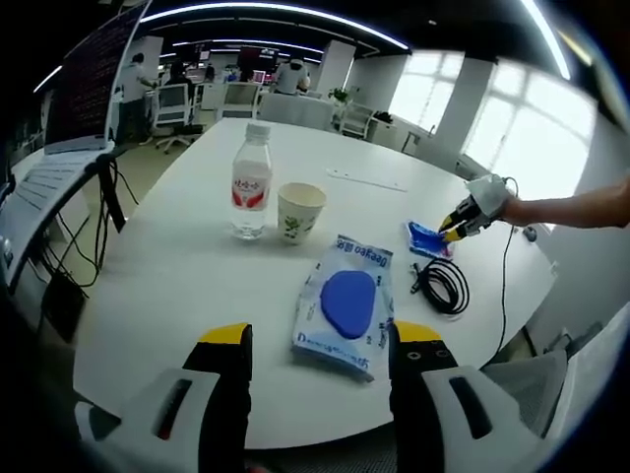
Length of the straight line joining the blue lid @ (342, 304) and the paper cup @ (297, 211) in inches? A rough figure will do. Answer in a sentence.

The vector from the blue lid @ (342, 304) to the paper cup @ (297, 211) has a length of 5 inches.

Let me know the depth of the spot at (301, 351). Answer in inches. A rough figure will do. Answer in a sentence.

From the viewpoint of this photo, the spot at (301, 351) is 7 inches away.

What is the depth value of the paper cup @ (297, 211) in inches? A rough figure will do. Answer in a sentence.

From the viewpoint of this photo, the paper cup @ (297, 211) is 11 inches away.

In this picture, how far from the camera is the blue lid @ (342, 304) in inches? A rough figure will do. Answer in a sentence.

The depth of the blue lid @ (342, 304) is 10 inches.

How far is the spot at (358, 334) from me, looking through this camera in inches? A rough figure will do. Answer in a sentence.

The camera is separated from the spot at (358, 334) by 9 inches.

